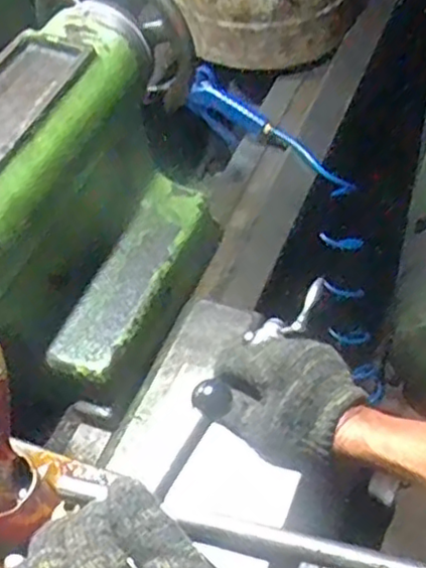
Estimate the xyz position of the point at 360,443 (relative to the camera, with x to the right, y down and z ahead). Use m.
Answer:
(0.111, 0.121, 0.515)

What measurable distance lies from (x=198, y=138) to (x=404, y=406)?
854mm

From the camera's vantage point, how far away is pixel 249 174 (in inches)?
41.01

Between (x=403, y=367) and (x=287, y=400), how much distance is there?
39.47 inches

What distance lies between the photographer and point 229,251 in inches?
37.46

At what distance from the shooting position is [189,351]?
792 millimetres

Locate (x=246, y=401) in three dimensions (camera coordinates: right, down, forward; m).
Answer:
(0.027, 0.097, 0.575)

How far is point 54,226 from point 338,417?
1.188 feet

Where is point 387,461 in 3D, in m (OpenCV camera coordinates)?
(0.125, 0.127, 0.486)

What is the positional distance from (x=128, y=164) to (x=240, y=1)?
0.371m

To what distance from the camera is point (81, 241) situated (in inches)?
31.17

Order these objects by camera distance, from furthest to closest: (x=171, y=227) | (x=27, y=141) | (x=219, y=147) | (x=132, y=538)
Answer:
(x=219, y=147) → (x=171, y=227) → (x=27, y=141) → (x=132, y=538)

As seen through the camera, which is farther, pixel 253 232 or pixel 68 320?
pixel 253 232

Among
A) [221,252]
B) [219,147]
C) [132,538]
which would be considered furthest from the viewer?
[219,147]

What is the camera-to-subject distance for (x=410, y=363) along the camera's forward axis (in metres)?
1.463

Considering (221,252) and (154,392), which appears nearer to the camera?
(154,392)

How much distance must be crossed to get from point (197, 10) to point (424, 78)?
1.770 ft

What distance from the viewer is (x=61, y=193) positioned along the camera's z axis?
73.7 centimetres

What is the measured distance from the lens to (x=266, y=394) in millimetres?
563

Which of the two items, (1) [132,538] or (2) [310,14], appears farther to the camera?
(2) [310,14]

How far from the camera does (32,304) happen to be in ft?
2.434

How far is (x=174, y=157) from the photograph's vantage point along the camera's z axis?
1061 millimetres

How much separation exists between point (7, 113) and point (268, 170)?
432 mm
